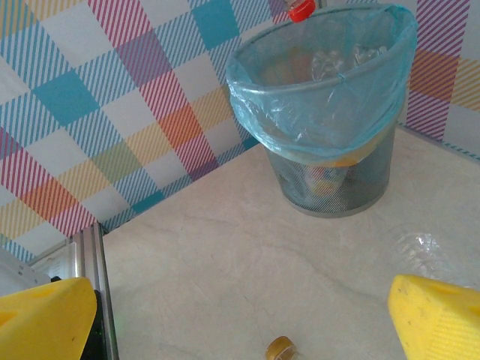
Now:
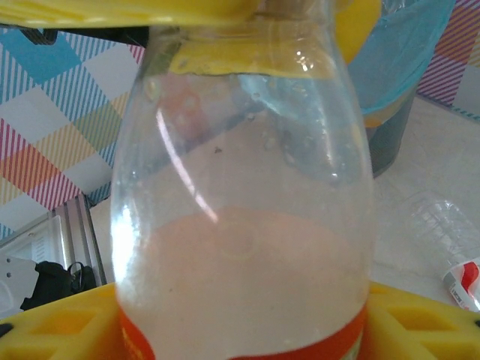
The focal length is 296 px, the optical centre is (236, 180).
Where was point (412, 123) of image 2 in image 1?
[402, 157]
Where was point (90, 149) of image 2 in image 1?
[105, 182]
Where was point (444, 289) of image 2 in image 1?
hidden
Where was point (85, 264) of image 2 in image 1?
[94, 287]
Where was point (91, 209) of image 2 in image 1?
[104, 236]
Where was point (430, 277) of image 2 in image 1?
hidden
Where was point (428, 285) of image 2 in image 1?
hidden
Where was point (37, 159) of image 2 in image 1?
[58, 191]
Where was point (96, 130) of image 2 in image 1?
[111, 165]
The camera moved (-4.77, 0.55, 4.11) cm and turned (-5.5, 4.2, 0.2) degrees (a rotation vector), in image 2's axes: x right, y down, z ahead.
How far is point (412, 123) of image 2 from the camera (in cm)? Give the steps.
Same point in image 1: (402, 157)
Lens distortion: small
Without the rotation = (402, 157) rotated by (5.5, -4.2, -0.2) degrees = (376, 129)
Disparity in x = 376 − 412 = -36 px
Pixels from centre = 376 − 236 = 140 px
Depth = (focal length × move right − pixels from centre × move ahead) ÷ disparity = (296 × (-4.77) − 140 × 4.11) ÷ (-36) = (-1411.92 − 575.4) ÷ (-36) = -1987.32 ÷ (-36) = 55.2 cm
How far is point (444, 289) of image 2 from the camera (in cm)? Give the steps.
Same point in image 1: hidden, so can't triangulate
Depth ≈ 37.4 cm
